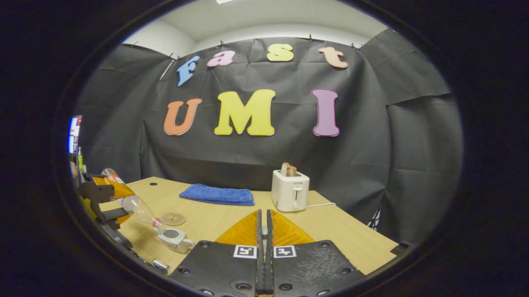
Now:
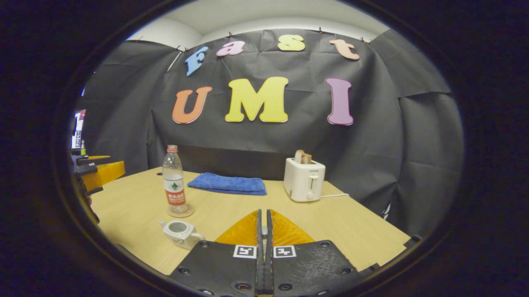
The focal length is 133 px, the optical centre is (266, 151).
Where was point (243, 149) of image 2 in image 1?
[232, 161]
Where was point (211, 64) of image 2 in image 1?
[202, 75]
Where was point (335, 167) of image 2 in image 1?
[322, 177]
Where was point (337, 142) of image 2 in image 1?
[323, 153]
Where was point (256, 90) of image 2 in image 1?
[244, 104]
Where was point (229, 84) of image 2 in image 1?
[219, 96]
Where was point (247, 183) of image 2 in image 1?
[236, 194]
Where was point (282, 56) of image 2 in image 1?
[271, 67]
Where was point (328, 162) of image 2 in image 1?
[314, 173]
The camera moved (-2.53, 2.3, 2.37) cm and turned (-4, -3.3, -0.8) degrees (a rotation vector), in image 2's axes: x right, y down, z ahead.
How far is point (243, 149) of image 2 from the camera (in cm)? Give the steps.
In image 1: (232, 161)
Lens distortion: small
Without the rotation = (232, 161) rotated by (4, 3.3, 0.8) degrees = (240, 151)
Shift in x = 240 − 243 = -3 px, too small to triangulate
Estimated depth ≈ 69.9 cm
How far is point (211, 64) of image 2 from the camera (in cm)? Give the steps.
In image 1: (202, 75)
Lens distortion: too large to triangulate
Estimated depth ≈ 73.3 cm
